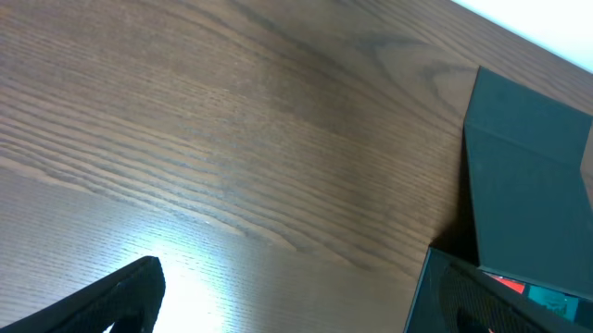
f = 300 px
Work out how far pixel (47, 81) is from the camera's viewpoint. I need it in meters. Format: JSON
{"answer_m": 0.288}
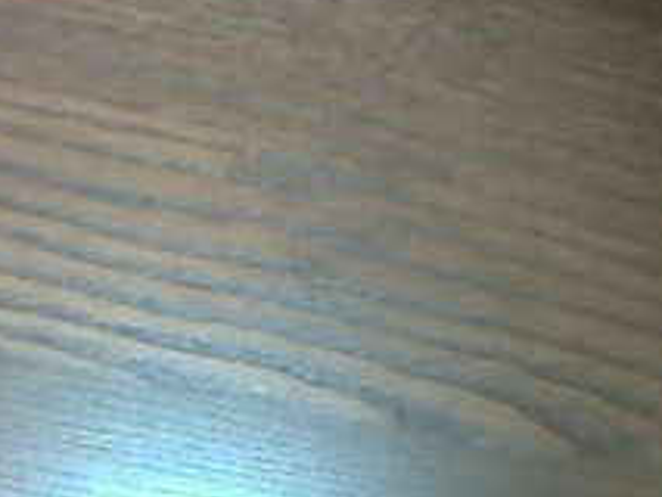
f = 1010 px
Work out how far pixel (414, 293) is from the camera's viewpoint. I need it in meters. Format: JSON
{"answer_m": 0.323}
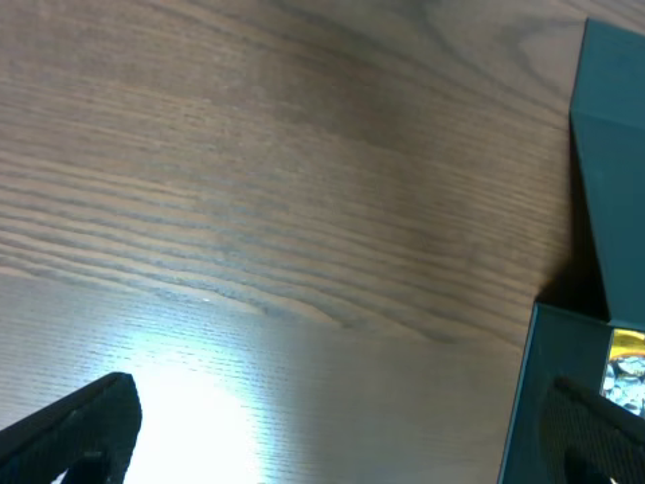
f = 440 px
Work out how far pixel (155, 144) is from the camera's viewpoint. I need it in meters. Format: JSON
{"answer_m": 0.309}
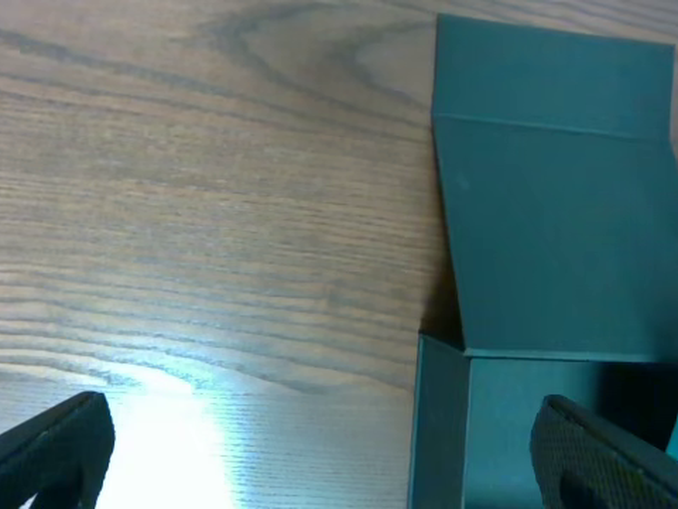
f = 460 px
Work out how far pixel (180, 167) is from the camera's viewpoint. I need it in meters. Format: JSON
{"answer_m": 0.321}
